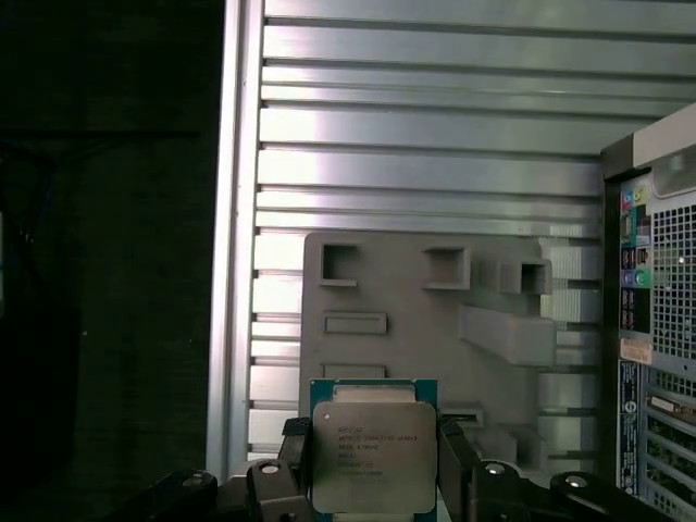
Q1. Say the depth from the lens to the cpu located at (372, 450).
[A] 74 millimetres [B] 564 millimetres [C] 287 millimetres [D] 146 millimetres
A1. [D] 146 millimetres

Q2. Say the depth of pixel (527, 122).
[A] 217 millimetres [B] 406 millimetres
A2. [B] 406 millimetres

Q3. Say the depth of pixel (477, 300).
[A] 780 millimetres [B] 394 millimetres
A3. [B] 394 millimetres

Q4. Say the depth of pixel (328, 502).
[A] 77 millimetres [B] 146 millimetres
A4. [B] 146 millimetres

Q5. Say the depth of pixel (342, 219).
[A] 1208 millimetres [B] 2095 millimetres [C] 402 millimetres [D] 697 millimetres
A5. [C] 402 millimetres

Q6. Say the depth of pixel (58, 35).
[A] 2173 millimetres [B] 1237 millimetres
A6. [B] 1237 millimetres

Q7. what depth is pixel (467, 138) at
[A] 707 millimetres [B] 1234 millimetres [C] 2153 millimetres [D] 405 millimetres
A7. [D] 405 millimetres

